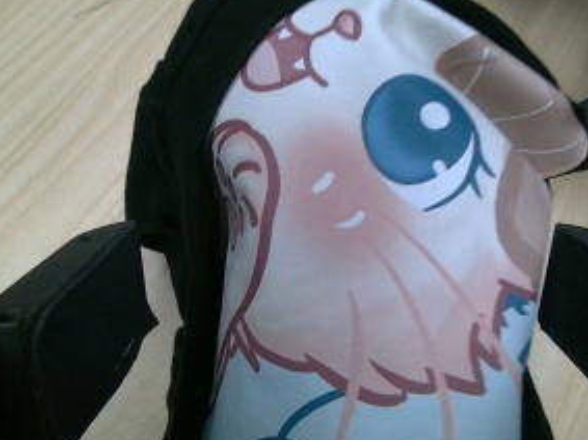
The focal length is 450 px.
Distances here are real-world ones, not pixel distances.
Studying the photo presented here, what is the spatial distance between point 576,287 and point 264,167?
0.063 metres

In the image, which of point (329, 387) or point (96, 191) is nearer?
point (329, 387)

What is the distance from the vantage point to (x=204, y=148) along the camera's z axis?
0.092 meters

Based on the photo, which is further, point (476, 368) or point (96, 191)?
point (96, 191)

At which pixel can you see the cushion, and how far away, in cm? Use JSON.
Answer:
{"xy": [383, 241], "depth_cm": 7.3}

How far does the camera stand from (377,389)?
2.69 inches

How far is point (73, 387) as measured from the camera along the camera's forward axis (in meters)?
0.070

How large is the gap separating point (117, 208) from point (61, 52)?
82 mm

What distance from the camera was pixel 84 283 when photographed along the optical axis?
0.074 metres

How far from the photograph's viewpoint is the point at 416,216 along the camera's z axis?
0.242ft

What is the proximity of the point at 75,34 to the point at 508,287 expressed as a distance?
8.21 inches

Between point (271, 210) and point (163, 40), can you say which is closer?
point (271, 210)

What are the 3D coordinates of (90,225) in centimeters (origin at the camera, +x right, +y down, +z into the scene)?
(-7.6, 0.2, 16.9)

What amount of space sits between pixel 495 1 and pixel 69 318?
229 millimetres

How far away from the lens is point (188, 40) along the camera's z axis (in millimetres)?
97

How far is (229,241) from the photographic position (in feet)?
0.251

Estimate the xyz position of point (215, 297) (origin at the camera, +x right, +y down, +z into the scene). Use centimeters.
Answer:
(-1.5, 1.5, 8.4)

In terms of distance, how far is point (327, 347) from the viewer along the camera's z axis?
0.233 ft
